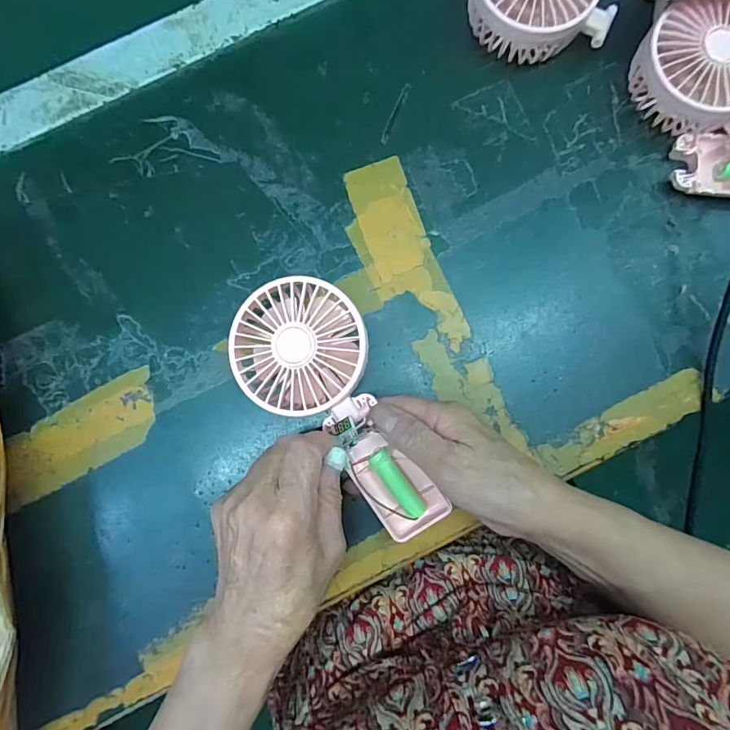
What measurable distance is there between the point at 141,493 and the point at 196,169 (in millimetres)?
239

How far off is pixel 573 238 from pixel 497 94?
12.5 centimetres

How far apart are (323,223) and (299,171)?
0.044m

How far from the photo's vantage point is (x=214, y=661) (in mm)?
240

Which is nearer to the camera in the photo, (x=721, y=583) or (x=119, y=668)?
(x=721, y=583)

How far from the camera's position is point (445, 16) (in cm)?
35.0

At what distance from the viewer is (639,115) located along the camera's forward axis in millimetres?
345

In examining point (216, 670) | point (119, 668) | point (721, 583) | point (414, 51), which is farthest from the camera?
point (414, 51)

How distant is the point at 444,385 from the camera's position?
32.8 cm

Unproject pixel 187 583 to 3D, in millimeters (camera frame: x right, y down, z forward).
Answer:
(-122, 150, 316)

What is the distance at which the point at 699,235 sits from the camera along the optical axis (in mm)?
338

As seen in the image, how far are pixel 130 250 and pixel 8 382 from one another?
128mm

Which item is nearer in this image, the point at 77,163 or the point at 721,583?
the point at 721,583

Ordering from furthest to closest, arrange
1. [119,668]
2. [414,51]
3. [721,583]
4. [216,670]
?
[414,51] > [119,668] > [721,583] > [216,670]

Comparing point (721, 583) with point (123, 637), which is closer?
point (721, 583)

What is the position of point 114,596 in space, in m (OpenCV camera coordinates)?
(-0.174, 0.160, 0.318)

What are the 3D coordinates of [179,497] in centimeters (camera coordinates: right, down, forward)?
(-13.0, 9.3, 32.2)

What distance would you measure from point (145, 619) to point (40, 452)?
5.40 inches

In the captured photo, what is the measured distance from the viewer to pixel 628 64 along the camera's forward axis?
34.6 cm

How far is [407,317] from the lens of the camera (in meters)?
0.333

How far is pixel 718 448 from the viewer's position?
1.322 m

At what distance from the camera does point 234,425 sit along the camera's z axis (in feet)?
1.063

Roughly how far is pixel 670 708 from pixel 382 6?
0.458 metres
